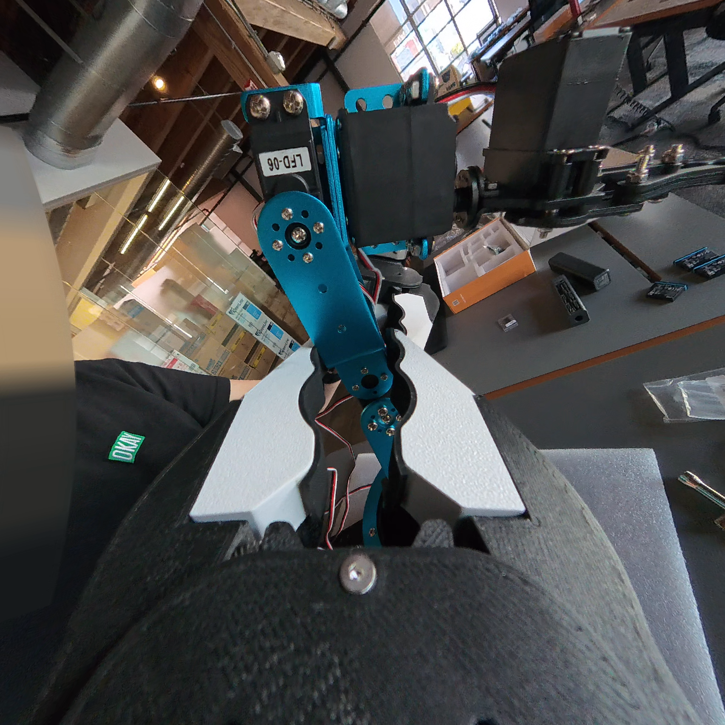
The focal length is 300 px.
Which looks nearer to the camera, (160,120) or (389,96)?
(389,96)

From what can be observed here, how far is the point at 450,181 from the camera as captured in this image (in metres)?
0.110

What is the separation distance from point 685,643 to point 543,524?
0.705ft

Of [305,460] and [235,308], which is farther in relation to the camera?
[235,308]

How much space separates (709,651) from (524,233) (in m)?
1.087

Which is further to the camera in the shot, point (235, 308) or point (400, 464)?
point (235, 308)

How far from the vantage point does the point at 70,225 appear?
309.1cm

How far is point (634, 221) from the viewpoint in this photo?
0.845 meters

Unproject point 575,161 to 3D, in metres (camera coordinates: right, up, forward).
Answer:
(0.069, 0.065, 0.098)

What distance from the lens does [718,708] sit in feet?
0.492

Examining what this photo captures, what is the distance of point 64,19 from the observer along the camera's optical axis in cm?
219.4

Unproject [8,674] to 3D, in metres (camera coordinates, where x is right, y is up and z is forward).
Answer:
(-0.235, -0.207, 0.202)

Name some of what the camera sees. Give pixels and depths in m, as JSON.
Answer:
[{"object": "cross wrench", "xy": [702, 490], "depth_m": 0.196}, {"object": "black shirt", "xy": [129, 412], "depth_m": 0.353}]

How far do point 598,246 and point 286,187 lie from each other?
1.077 metres

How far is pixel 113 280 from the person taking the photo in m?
2.480

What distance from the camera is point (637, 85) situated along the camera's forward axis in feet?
8.389

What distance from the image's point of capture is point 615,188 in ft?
0.365

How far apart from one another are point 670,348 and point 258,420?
0.351 metres
